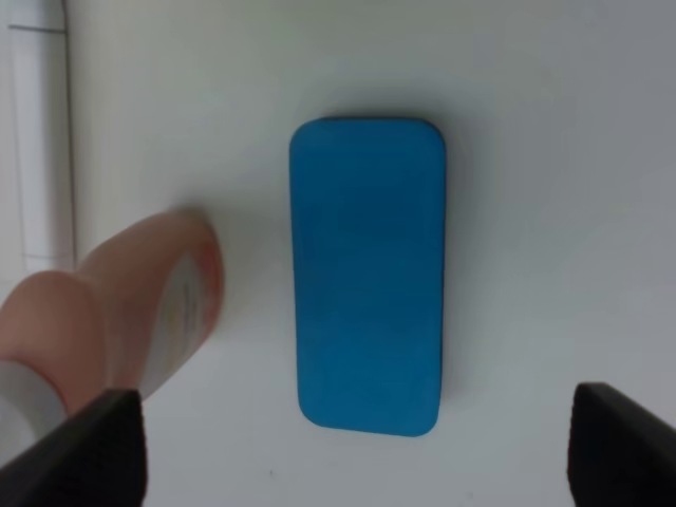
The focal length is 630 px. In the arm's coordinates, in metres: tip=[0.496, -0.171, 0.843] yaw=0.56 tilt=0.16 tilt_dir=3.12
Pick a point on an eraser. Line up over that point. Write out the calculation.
Eraser: at (368, 271)
Spot straight below the gripper: (389, 264)
Error right in the picture ≈ -0.007 m
Error up in the picture ≈ -0.002 m
Picture right, in the arm's axes = (cos(yaw), sin(yaw)) = (cos(0.56), sin(0.56)) = (0.847, 0.531)
Picture up, in the arm's axes = (-sin(yaw), cos(yaw)) = (-0.531, 0.847)
Move = error right × picture right + error up × picture up = -0.007 × (0.847, 0.531) + (-0.002) × (-0.531, 0.847) = (-0.005, -0.005) m
Goal = tip + move = (0.496, -0.171) + (-0.005, -0.005) = (0.491, -0.176) m
Distance to move = √((-0.005)² + (-0.005)²) = 0.007 m
Lined up to begin with (within 0.02 m)? 0.007 < 0.02, so yes
